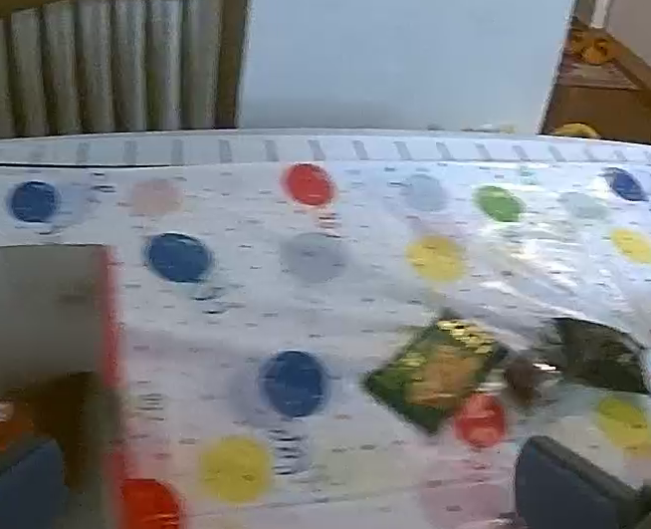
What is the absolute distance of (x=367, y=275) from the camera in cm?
50.1

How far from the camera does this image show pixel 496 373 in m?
0.444

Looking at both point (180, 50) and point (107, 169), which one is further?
point (180, 50)

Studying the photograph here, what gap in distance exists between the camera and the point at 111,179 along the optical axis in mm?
548

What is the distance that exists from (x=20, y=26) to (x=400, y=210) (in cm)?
67.1

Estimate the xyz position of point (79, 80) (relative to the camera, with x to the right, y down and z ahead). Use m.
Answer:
(-0.365, -0.275, 1.040)

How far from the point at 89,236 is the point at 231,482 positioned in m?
0.219

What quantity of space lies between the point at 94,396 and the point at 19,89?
0.761 meters

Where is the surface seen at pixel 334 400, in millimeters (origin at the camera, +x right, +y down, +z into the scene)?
(6, 77, 414)

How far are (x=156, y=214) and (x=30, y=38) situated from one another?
23.41 inches

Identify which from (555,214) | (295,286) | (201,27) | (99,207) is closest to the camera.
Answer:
(295,286)

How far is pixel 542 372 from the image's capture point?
0.416 meters

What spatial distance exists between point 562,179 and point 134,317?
0.394 metres

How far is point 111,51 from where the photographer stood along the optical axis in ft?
3.424

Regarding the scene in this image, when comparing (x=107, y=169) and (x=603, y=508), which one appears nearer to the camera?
(x=603, y=508)

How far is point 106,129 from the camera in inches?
43.40

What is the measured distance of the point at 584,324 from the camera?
0.453 m

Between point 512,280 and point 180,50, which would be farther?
point 180,50

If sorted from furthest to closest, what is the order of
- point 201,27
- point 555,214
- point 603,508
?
point 201,27, point 555,214, point 603,508

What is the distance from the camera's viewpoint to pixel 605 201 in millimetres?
616

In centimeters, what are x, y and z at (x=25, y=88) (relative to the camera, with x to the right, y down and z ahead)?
(-43.3, -25.7, 99.4)

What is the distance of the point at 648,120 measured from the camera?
2.543 m

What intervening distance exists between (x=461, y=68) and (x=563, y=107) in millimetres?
1335
